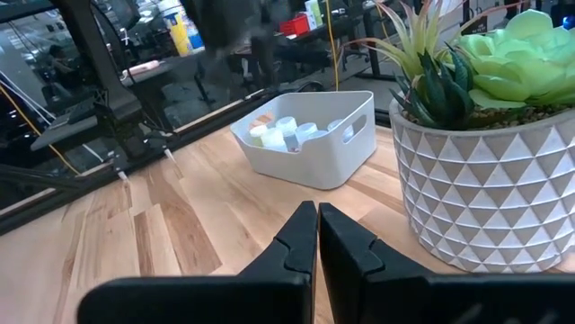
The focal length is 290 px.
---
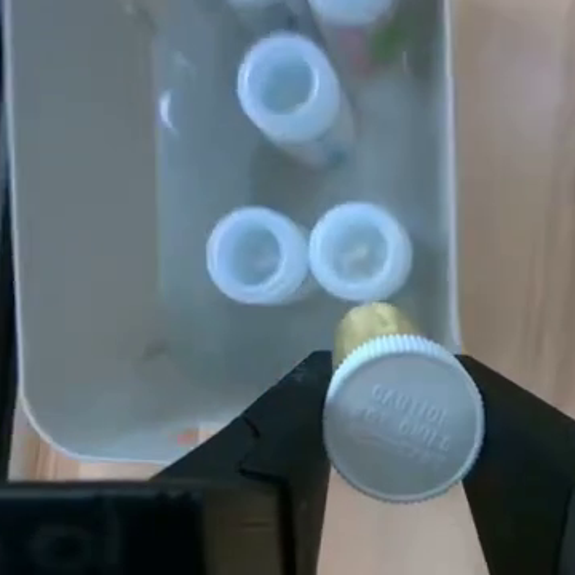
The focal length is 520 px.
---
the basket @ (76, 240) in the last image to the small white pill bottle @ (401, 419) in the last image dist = 156 millimetres
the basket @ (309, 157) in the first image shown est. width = 202 millimetres
